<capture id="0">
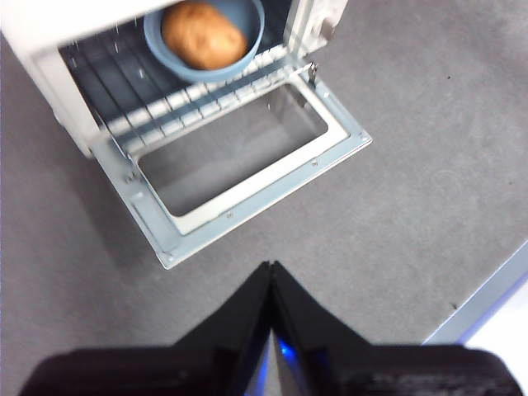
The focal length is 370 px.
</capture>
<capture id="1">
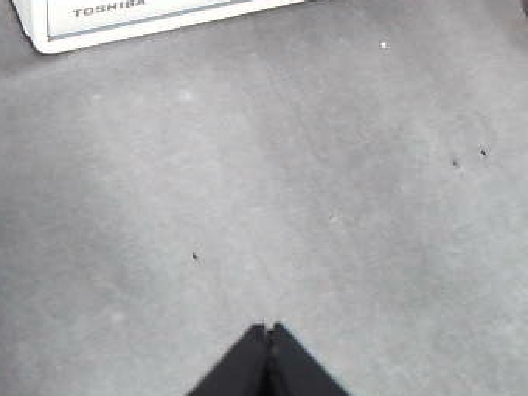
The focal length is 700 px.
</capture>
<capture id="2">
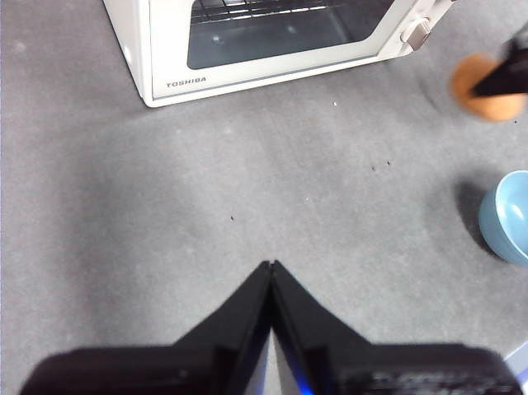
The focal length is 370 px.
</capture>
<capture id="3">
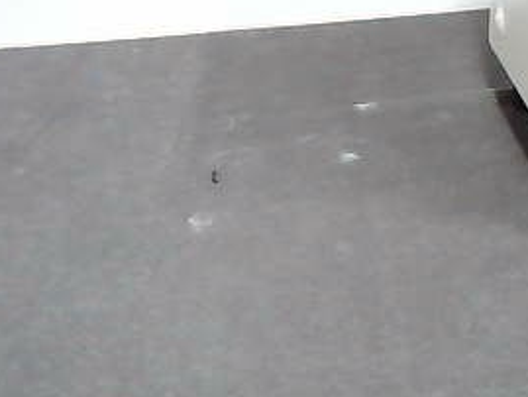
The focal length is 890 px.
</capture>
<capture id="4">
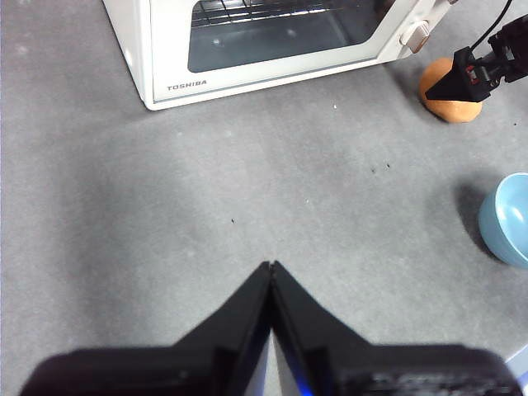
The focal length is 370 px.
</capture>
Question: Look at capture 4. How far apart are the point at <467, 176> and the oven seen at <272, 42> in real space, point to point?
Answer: 311 mm

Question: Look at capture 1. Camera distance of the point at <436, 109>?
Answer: 488 mm

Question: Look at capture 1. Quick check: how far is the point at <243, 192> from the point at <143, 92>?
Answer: 88 mm

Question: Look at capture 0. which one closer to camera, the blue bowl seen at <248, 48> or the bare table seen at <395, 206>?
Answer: The blue bowl

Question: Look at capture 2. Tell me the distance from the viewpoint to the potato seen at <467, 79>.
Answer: 432 mm

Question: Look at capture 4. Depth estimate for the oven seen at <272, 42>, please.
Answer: 466 mm

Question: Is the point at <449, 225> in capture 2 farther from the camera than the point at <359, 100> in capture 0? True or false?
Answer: False

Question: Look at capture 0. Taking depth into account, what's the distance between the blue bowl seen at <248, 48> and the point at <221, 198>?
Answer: 165 mm

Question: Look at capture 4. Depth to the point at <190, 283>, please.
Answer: 361 mm

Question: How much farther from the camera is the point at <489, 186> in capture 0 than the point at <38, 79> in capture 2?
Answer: 136 mm

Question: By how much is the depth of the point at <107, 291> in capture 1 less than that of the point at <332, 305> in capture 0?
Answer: 59 mm

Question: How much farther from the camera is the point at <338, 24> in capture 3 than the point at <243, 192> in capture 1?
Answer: 289 mm

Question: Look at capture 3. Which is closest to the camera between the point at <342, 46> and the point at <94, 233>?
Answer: The point at <94, 233>

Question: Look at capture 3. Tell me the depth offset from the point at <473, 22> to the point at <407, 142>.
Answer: -175 mm

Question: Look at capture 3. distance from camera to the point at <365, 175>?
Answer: 480 mm

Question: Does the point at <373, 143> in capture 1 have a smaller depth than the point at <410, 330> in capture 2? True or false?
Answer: False

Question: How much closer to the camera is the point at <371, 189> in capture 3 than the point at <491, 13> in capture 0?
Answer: 190 mm

